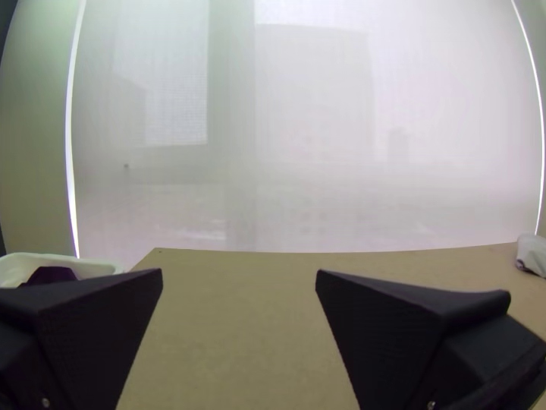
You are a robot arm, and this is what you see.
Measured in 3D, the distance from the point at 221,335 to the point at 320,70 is 623 millimetres.
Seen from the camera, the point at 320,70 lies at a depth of 602 millimetres.
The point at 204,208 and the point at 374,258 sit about 433 millimetres from each other.
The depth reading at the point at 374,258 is 468 millimetres.
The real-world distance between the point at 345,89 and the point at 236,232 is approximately 471 millimetres.
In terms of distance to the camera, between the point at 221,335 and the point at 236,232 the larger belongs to the point at 236,232.
